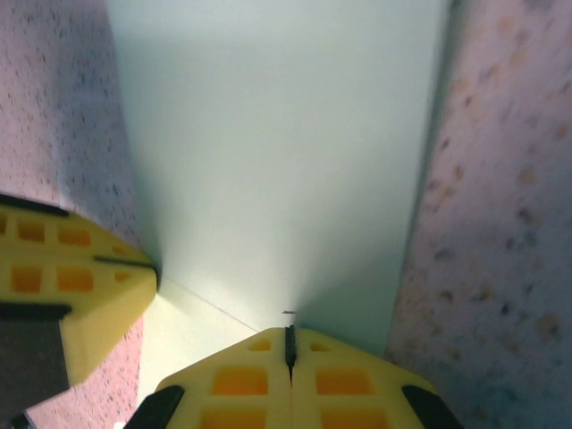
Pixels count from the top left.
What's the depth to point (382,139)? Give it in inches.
roughly 2.7 inches
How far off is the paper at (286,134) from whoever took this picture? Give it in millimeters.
roughly 83 millimeters
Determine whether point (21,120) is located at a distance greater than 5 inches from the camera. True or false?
true
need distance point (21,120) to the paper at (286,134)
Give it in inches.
roughly 6.9 inches
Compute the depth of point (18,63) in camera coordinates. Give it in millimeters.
roughly 171 millimeters
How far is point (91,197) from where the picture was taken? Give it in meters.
roughly 0.152 meters
